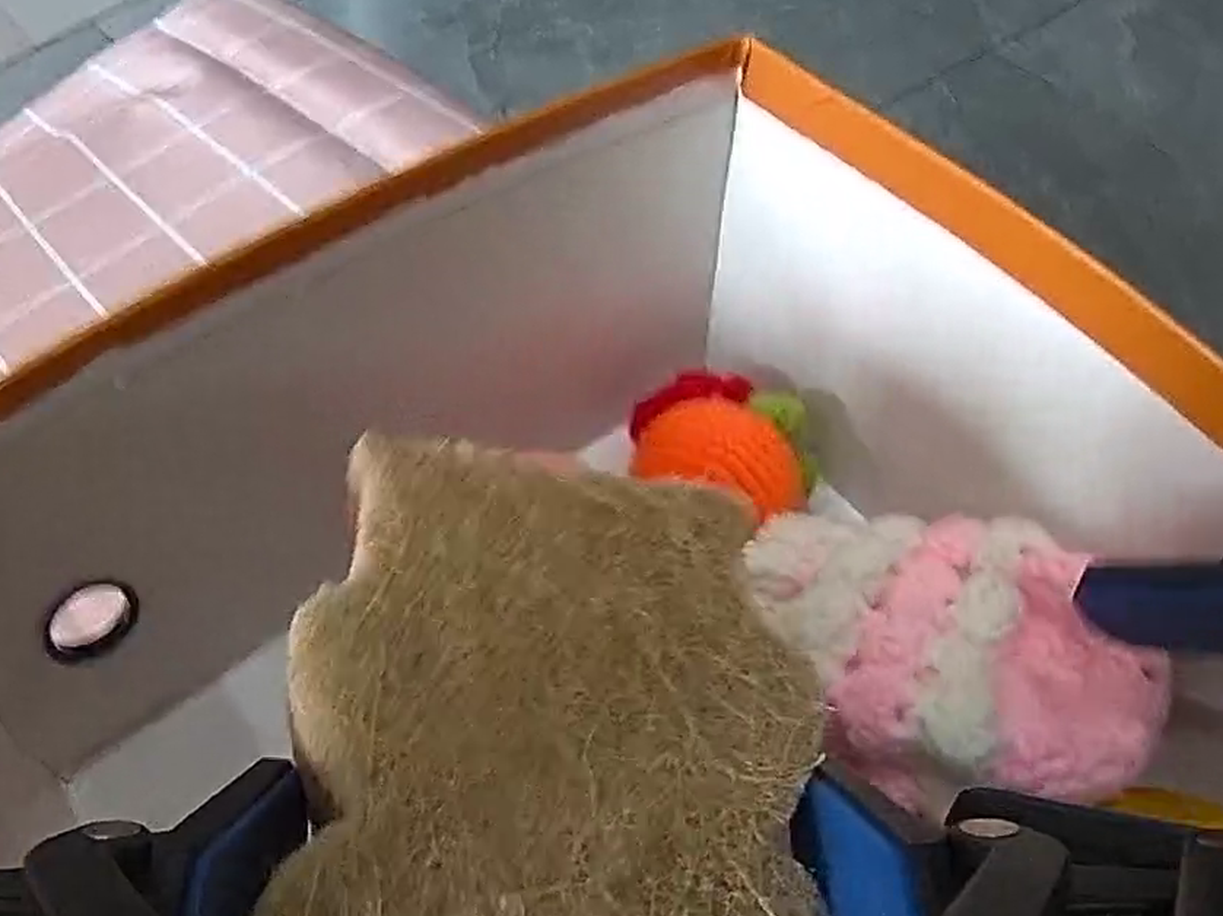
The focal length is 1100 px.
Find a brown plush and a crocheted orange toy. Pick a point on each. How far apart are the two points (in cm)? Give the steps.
Brown plush: pixel (555, 735), depth ~ 12.8 cm
Crocheted orange toy: pixel (726, 433), depth ~ 24.9 cm
Difference across the image ~ 6.1 cm
Depth difference = 24.9 - 12.8 = 12.1 cm
Total distance = sqrt(difference across the image**2 + depth difference**2) = sqrt(6.1**2 + 12.1**2) = 13.6 cm
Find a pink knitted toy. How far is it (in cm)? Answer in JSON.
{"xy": [944, 638], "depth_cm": 18.1}
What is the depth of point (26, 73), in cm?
121.6
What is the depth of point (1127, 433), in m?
0.193
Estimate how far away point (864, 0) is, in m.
1.281
